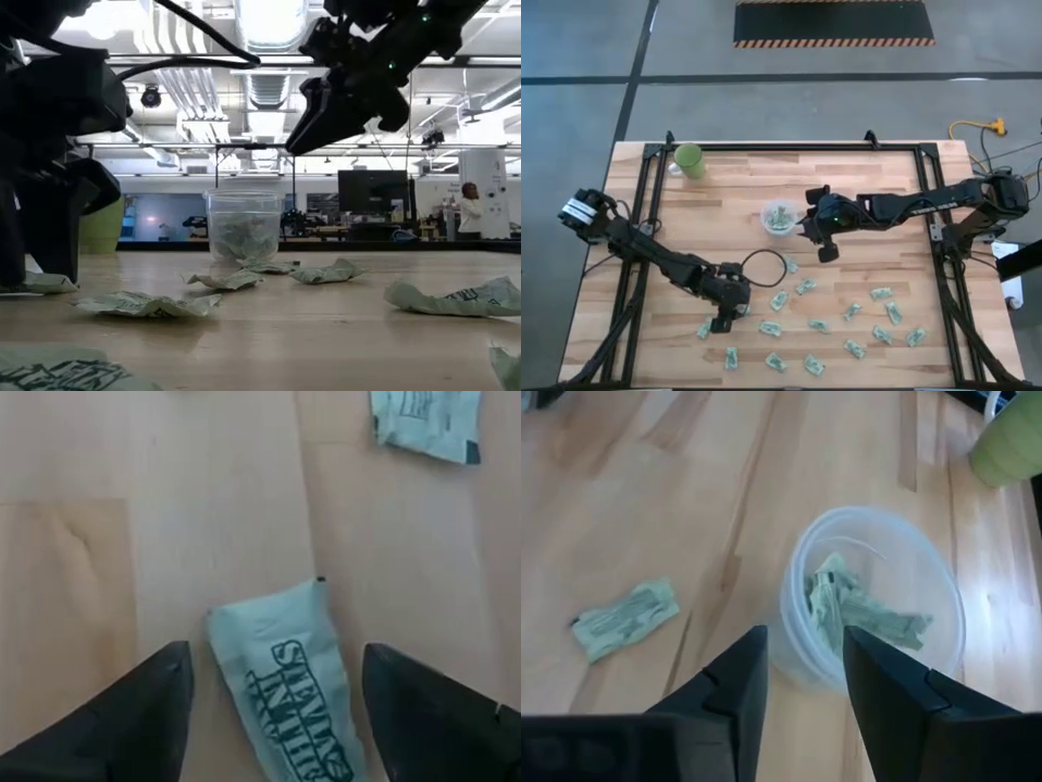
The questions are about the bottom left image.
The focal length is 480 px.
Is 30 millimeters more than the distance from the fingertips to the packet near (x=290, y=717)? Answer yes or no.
yes
